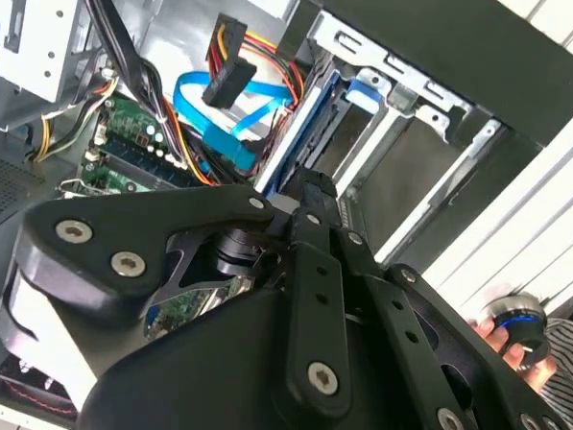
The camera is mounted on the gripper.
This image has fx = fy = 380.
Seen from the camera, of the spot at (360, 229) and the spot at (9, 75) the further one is the spot at (360, 229).
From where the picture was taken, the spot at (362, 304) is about 105 millimetres away.
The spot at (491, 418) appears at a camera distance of 88 millimetres.
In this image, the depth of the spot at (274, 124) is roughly 293 millimetres.
